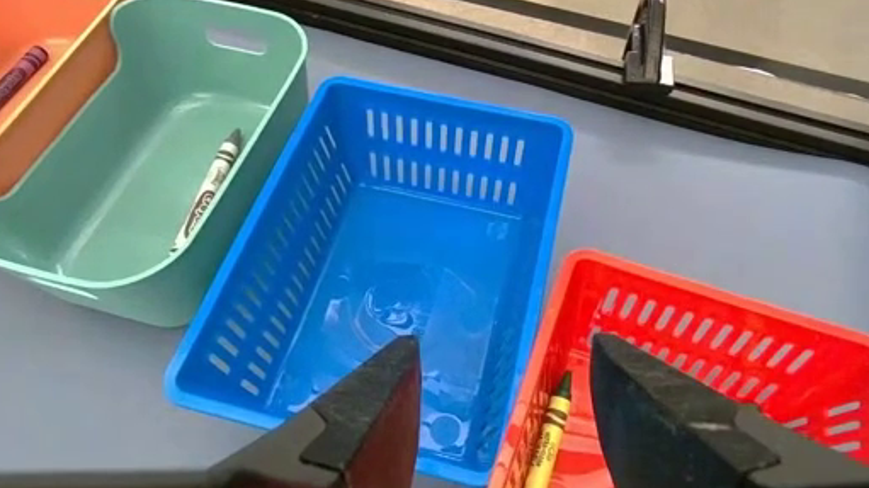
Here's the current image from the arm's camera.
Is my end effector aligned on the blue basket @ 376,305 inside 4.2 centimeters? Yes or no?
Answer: No
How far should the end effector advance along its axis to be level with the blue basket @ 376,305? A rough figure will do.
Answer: Roughly 0.13 meters
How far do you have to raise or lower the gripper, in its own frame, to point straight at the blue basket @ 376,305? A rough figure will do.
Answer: 0.05 meters down
